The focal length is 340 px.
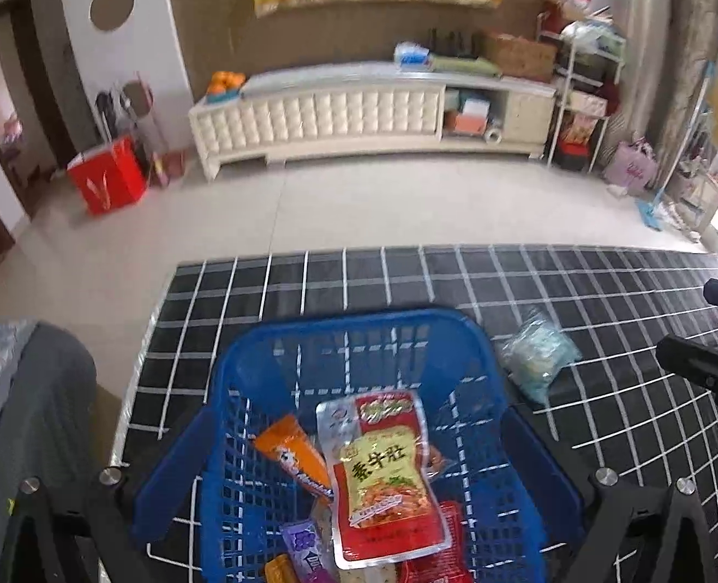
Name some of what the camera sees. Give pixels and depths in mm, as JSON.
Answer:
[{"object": "red-and-yellow pouch", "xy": [384, 480], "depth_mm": 202}, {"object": "blue plastic basket", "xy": [351, 319], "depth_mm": 217}, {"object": "orange packet", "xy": [297, 453], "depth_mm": 221}, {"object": "black grid mat", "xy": [597, 289], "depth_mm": 388}]

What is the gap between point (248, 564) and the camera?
0.152m

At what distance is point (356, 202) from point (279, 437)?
3.760 ft

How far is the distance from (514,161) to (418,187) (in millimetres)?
621

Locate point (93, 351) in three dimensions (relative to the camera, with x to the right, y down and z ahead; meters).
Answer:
(-0.927, 0.198, 0.883)

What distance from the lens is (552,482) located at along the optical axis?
0.068 metres

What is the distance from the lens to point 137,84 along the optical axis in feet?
4.129

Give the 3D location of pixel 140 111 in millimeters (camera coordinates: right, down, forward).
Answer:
(-1212, -1025, 1375)

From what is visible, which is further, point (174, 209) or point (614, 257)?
point (174, 209)

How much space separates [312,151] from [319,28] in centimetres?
67.7

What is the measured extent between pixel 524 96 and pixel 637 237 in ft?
2.779

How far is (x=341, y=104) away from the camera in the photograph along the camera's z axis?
1.292 meters

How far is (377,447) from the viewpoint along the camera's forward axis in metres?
0.221

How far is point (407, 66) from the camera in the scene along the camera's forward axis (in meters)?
1.236

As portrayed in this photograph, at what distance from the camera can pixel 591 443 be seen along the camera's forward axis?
257 millimetres

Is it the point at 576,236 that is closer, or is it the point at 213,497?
the point at 213,497

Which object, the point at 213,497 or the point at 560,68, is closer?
the point at 213,497

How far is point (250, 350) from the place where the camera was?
213 mm
